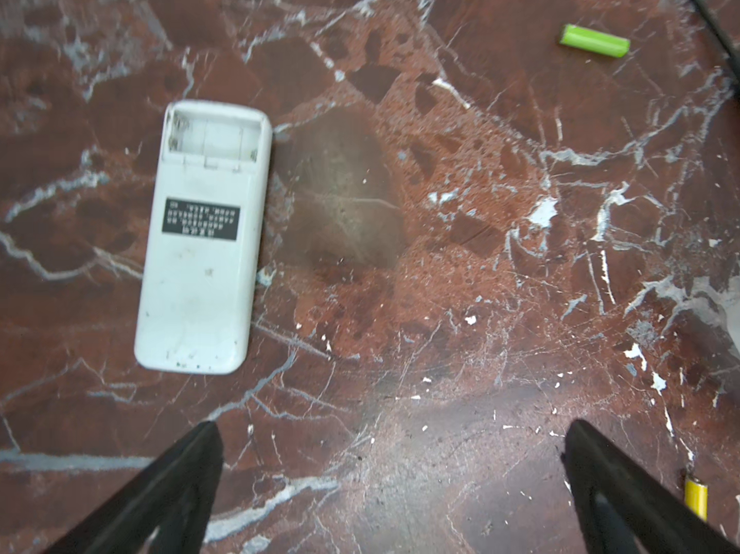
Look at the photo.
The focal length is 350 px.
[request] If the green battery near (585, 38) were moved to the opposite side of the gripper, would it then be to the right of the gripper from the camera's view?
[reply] no
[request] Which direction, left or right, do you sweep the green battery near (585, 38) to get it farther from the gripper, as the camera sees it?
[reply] right
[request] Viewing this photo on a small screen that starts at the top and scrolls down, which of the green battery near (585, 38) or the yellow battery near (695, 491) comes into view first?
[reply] the green battery
